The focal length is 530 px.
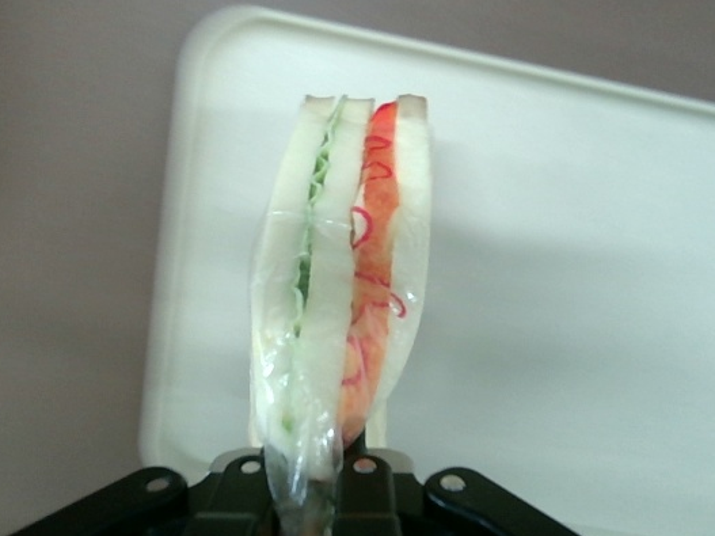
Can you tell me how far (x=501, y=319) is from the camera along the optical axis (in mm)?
285

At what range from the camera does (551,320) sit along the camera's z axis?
0.935 feet

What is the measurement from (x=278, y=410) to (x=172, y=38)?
205mm

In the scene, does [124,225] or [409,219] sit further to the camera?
[124,225]

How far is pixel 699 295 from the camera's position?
28.0cm

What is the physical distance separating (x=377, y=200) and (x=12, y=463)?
0.30m

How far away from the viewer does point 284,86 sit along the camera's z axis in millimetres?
255

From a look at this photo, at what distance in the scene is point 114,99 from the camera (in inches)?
10.21

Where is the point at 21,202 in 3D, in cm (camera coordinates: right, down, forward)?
(-17.5, -3.4, 27.3)

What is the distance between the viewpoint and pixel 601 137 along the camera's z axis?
0.26 meters

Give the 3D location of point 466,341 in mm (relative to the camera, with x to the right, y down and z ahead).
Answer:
(60, 40, 289)

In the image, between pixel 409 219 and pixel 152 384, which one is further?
pixel 152 384

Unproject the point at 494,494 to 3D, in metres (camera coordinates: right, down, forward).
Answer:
(0.028, 0.046, 0.107)

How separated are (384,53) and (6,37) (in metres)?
0.18

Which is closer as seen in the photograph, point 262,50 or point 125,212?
point 262,50

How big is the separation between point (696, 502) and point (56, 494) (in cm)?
38.3

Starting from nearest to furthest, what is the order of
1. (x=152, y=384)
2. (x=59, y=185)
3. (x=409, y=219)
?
(x=409, y=219) → (x=59, y=185) → (x=152, y=384)

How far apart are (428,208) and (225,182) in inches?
5.93

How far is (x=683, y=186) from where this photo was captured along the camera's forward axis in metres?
0.27

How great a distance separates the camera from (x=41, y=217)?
27.5 cm

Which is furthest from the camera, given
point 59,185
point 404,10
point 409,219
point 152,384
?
point 152,384

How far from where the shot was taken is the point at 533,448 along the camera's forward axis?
305 millimetres
